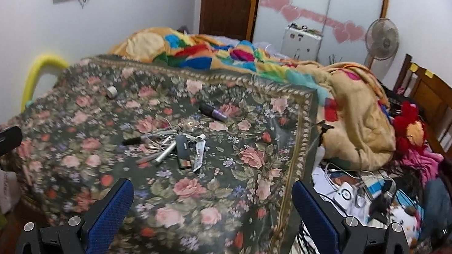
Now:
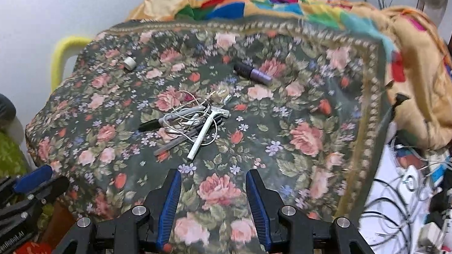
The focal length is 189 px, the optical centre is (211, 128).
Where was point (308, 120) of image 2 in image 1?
[253, 146]
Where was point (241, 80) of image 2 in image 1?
[204, 117]
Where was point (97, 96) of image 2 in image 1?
[80, 113]
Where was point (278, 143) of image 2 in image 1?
[231, 159]
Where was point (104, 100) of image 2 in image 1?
[87, 118]
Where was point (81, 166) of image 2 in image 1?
[65, 167]
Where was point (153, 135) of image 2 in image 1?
[135, 149]
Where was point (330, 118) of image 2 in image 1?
[270, 145]
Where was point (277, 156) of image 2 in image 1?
[231, 168]
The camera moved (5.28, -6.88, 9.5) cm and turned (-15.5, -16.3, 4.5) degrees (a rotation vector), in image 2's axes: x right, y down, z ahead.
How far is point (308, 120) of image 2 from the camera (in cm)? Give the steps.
In image 1: (253, 146)
Lens distortion: too large to triangulate
Depth ≈ 28.3 cm
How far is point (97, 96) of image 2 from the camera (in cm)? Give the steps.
In image 1: (80, 113)
Lens distortion: too large to triangulate
Depth ≈ 44.4 cm
